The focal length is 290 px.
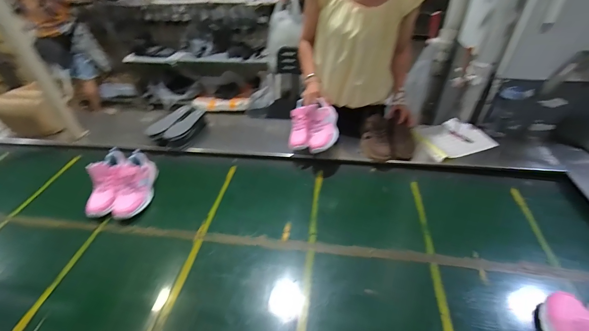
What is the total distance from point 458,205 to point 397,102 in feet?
1.417

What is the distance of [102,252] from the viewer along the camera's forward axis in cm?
104.2

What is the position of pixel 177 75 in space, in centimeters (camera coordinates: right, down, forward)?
(-98.1, -75.2, 240.4)

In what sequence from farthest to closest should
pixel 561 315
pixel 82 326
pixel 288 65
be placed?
1. pixel 288 65
2. pixel 82 326
3. pixel 561 315

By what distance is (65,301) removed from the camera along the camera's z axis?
969 mm

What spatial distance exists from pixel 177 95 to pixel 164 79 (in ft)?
0.526

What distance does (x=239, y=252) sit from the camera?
0.829 meters

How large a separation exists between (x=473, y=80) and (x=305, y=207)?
2.508ft

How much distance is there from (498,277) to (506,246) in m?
0.176

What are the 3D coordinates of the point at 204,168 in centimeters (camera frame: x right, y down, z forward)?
(-36.1, 1.0, 114.8)

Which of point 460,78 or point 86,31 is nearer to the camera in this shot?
point 460,78

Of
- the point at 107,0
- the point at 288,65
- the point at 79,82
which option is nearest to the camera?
the point at 288,65

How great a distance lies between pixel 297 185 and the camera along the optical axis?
1.030 m

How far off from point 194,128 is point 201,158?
0.141 m

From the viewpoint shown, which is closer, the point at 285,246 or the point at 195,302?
the point at 195,302

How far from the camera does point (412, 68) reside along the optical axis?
1493 mm

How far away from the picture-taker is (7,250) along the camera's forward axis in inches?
34.39

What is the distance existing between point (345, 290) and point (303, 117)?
0.608 m

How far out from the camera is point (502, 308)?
26.72 inches

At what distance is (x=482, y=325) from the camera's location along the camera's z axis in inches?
27.09

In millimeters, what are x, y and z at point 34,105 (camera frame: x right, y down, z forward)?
(-1001, -232, 1108)

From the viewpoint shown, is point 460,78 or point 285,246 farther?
point 460,78

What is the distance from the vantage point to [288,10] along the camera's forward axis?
181.5 cm
